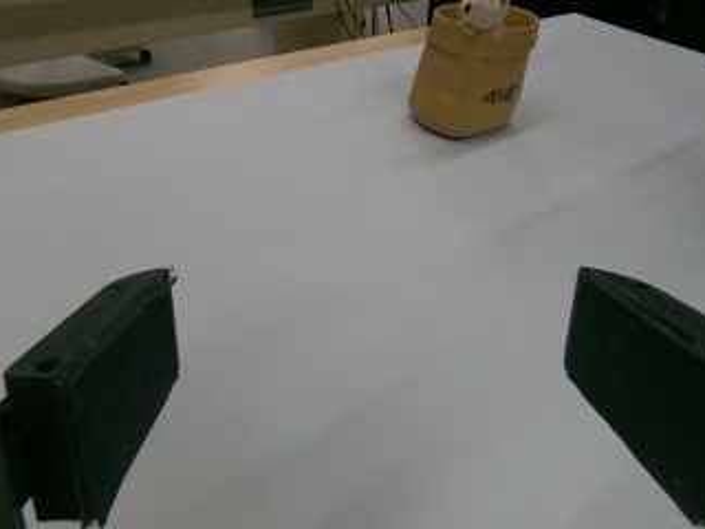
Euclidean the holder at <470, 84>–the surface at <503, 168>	6.2 cm.
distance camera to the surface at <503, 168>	33.8 cm.
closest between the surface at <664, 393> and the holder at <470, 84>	The surface at <664, 393>.
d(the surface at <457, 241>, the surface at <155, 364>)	22.1 cm.
